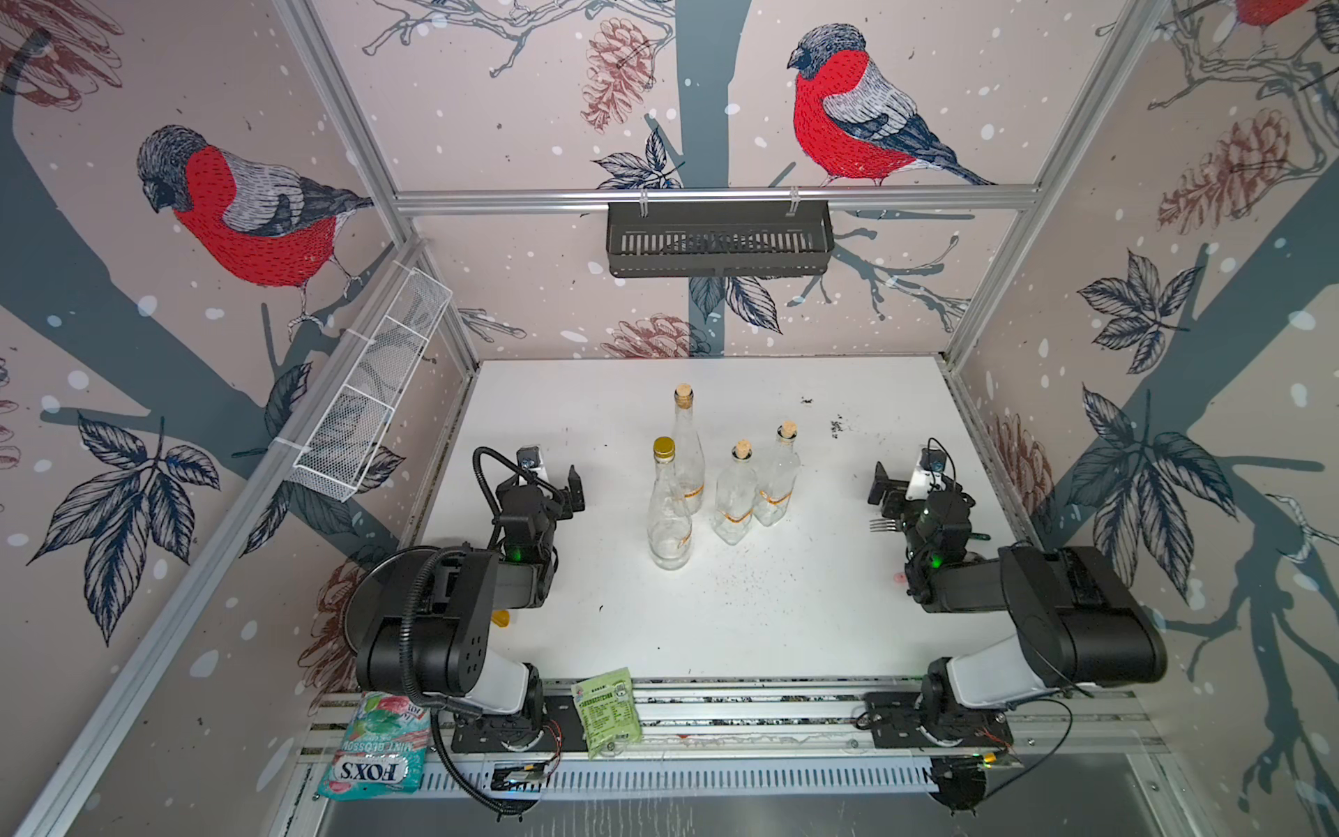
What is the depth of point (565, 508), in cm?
85.5
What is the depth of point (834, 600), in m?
0.880
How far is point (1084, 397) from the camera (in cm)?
82.8
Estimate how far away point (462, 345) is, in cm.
120.9
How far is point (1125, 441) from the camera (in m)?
0.749
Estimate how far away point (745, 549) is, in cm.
92.5
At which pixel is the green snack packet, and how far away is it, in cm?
(607, 709), 74.8 cm
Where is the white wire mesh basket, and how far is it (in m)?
(331, 465), 0.728 m
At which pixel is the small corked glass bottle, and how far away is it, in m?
(733, 516), 0.850 m
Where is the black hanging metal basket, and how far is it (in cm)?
(644, 239), 95.2 cm
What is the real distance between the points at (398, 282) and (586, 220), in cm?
36.0
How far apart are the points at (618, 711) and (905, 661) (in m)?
0.459
